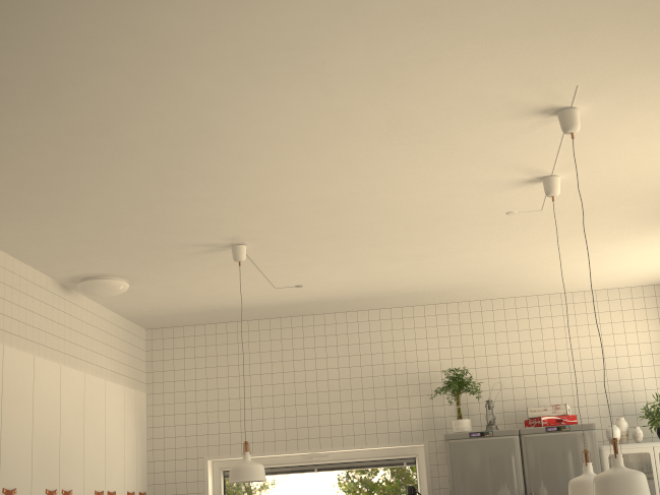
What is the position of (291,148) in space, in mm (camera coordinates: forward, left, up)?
(4241, 180, 460)

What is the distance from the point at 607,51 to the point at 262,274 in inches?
136

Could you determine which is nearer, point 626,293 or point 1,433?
point 1,433

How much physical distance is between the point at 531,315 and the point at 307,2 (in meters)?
5.03

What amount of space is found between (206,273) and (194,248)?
0.63 metres

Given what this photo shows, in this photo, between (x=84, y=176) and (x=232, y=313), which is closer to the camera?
(x=84, y=176)

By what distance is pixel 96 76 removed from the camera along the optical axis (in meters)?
3.46

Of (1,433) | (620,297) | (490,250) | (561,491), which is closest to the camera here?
(1,433)

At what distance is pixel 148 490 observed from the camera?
759cm

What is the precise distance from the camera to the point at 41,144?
13.2ft

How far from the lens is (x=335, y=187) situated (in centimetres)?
477

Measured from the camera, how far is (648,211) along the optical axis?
5508 millimetres

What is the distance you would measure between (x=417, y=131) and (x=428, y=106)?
0.27m

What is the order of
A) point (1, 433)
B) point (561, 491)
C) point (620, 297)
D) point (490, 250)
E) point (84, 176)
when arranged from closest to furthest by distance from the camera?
point (84, 176)
point (1, 433)
point (490, 250)
point (561, 491)
point (620, 297)

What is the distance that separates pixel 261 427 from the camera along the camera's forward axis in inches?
299

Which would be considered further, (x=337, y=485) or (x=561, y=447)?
(x=337, y=485)

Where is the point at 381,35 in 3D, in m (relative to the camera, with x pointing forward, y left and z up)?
(3.28, -0.19, 0.76)

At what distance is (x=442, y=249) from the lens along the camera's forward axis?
6.05 m

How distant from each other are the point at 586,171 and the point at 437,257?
1.67 m

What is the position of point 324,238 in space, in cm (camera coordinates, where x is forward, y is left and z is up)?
(565, 3, 6)

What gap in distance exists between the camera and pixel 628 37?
339cm

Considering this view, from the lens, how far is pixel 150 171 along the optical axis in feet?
14.5

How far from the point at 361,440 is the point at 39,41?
198 inches
